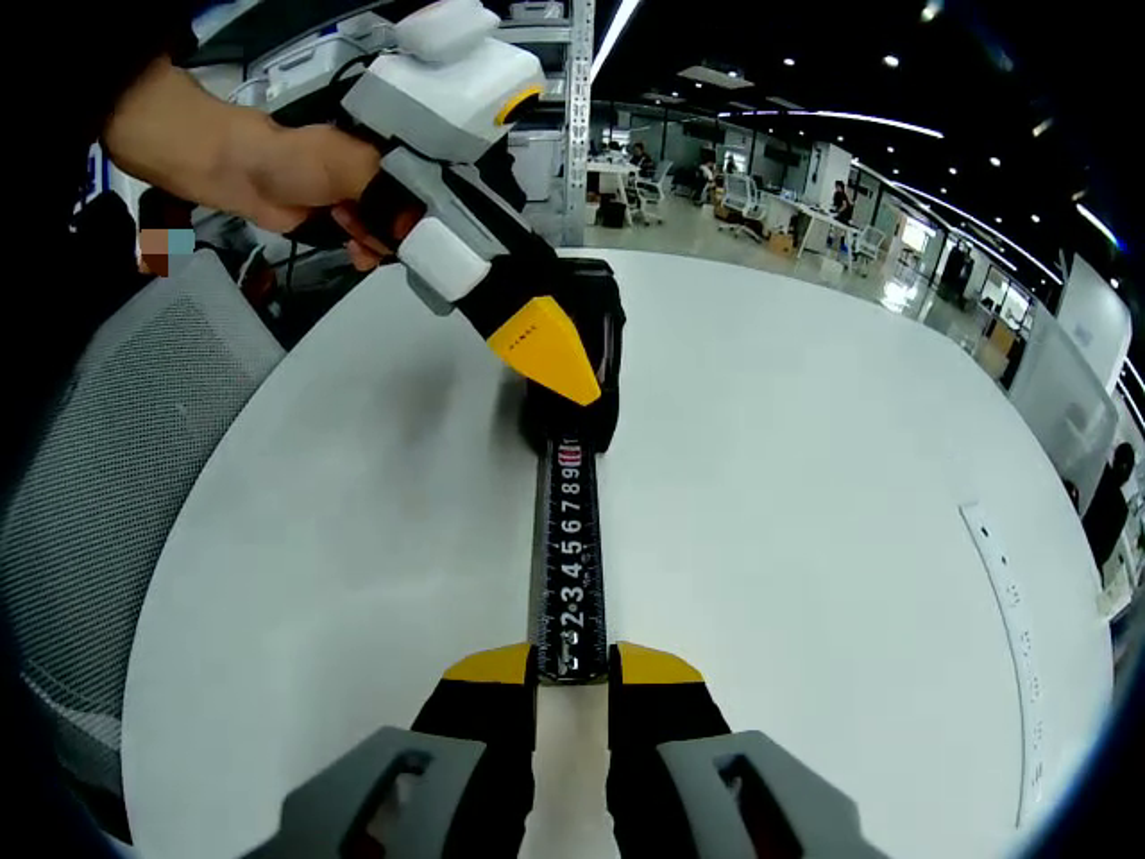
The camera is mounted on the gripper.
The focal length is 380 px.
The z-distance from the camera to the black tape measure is 4.4 in.
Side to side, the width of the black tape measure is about 0.8 in.
